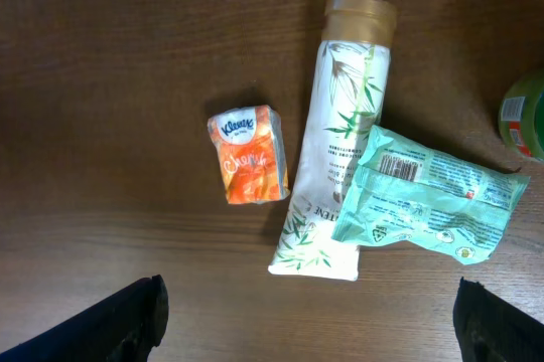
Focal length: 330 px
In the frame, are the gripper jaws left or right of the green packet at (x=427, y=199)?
left
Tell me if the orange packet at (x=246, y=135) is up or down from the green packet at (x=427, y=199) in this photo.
up
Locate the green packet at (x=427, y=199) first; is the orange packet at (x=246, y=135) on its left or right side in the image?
left
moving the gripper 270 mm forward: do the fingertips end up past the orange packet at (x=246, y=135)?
Yes
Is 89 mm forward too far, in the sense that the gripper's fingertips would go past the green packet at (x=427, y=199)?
No
